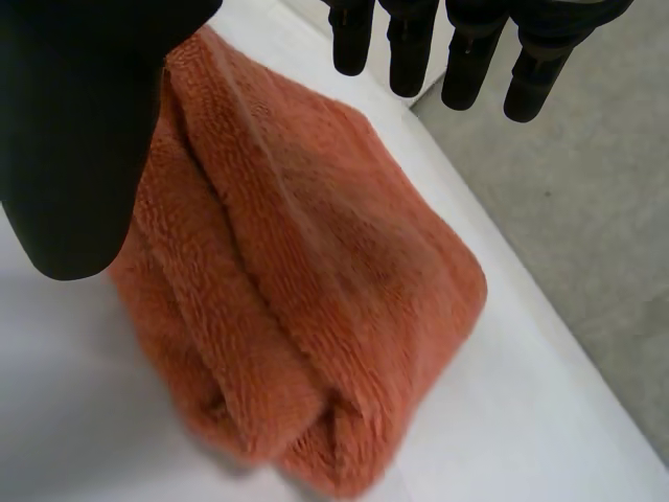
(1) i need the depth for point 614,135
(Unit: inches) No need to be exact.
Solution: 25
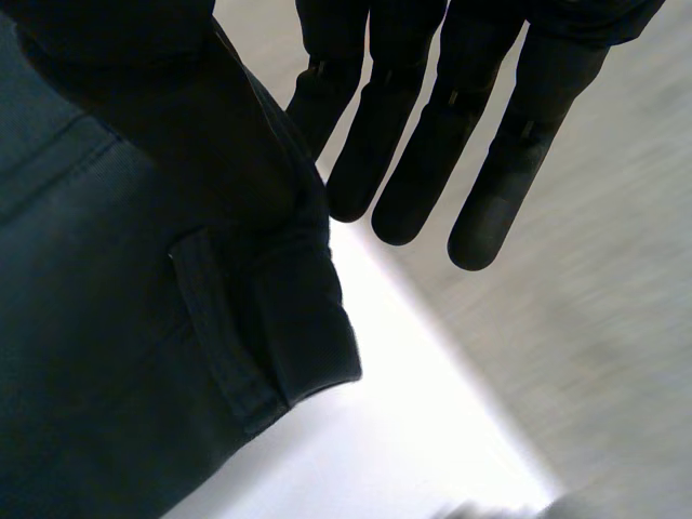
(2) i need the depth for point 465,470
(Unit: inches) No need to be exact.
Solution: 18
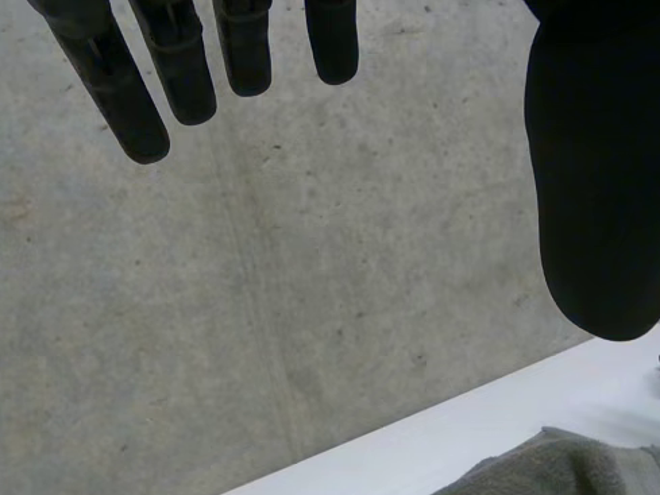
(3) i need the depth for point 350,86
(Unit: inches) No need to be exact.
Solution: 30
